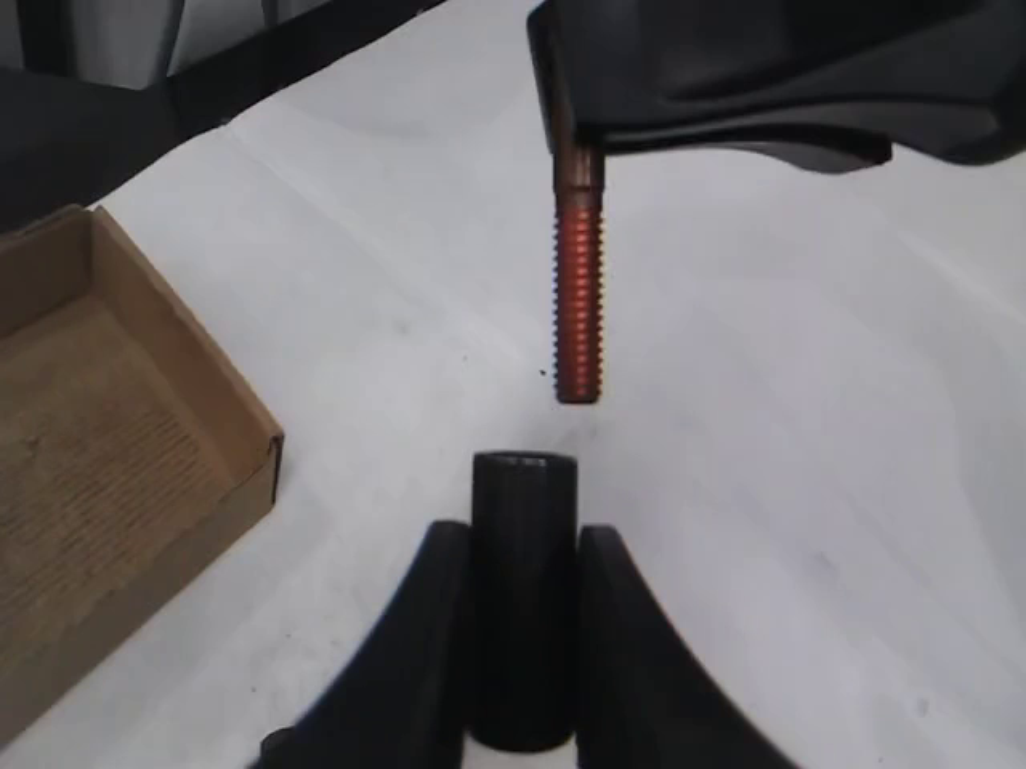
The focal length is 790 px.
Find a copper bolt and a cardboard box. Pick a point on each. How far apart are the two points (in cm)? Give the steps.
Copper bolt: pixel (579, 177), depth ≈ 12.2 cm
Cardboard box: pixel (140, 449), depth ≈ 30.2 cm
Gap across the image ≈ 16.4 cm
Depth gap = 30.2 - 12.2 = 18.0 cm
Total distance = sqrt(gap across the image^2 + depth gap^2) = sqrt(16.4^2 + 18.0^2) = 24.4 cm
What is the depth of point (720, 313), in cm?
42.2
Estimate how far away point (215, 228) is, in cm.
37.8
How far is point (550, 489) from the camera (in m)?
0.109
